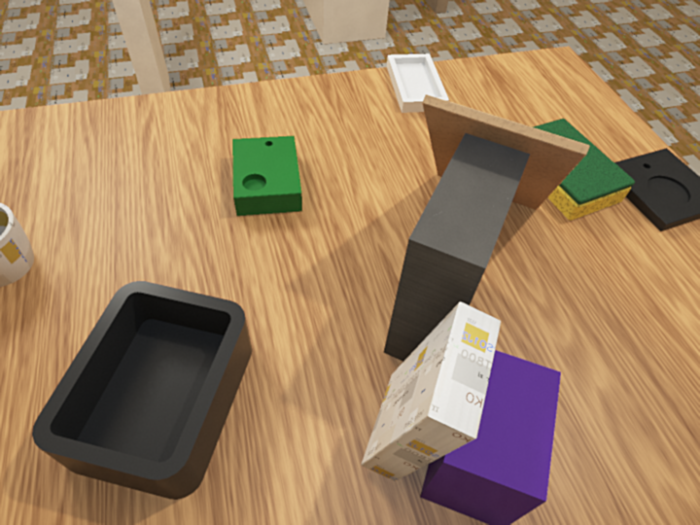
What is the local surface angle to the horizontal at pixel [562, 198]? ~89 deg
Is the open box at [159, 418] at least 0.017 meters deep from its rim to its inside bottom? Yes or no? yes
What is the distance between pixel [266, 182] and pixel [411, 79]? ~0.239 meters
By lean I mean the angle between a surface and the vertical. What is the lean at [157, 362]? ~90 deg
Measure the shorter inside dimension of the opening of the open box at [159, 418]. ~0.072 meters
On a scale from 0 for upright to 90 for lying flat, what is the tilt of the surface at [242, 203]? ~0 deg
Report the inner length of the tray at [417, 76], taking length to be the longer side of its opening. ~0.078 meters
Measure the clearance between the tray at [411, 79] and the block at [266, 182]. ~0.131 meters
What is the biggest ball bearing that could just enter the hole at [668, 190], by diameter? ~0.039 meters
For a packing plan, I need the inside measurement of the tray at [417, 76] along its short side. ~0.038 meters
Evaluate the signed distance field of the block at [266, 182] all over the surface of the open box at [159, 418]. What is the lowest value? ~0.108 meters
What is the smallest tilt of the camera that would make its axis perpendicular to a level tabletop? ~38 deg
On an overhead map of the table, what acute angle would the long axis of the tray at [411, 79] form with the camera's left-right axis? ~82 deg
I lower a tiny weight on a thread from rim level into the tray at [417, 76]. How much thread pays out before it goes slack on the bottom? ~0.008 meters
